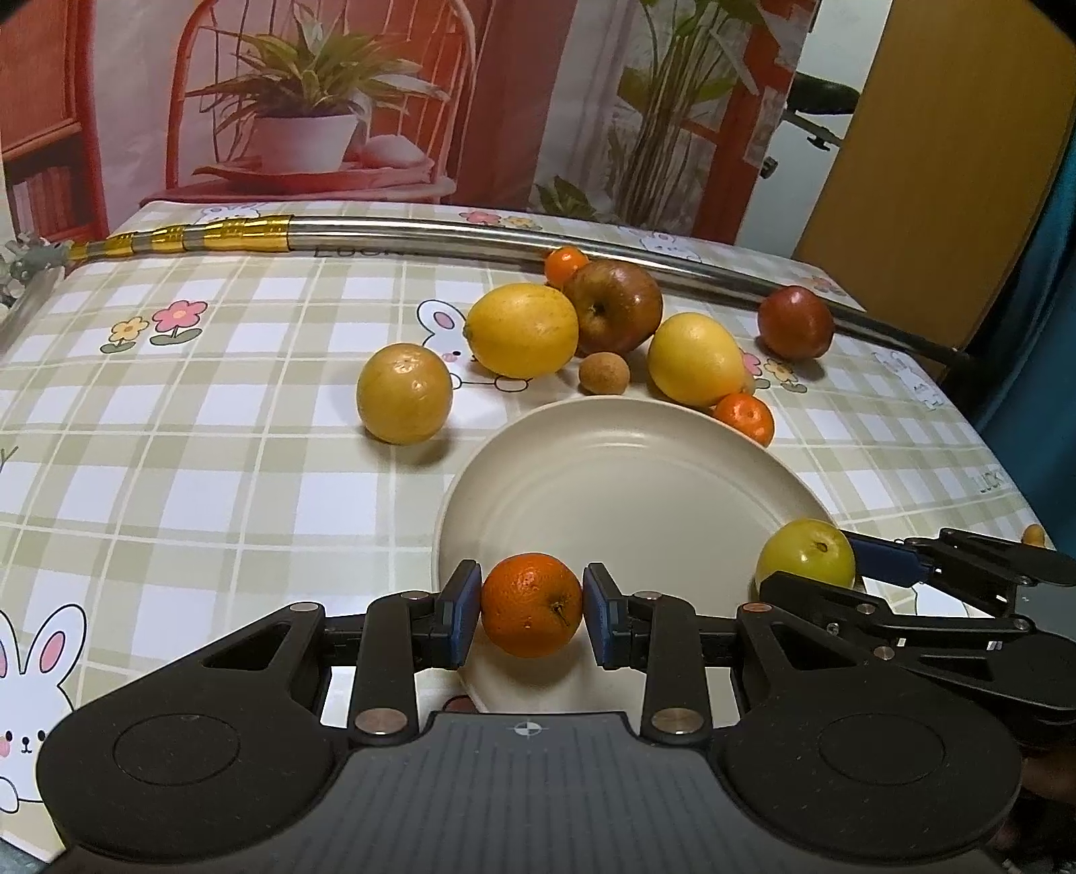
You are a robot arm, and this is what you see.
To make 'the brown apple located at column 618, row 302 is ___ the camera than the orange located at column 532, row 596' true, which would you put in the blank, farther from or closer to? Farther from.
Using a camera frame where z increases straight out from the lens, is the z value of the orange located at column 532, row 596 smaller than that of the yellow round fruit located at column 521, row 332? Yes.
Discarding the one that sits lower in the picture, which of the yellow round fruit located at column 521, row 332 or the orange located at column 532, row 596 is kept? The yellow round fruit.
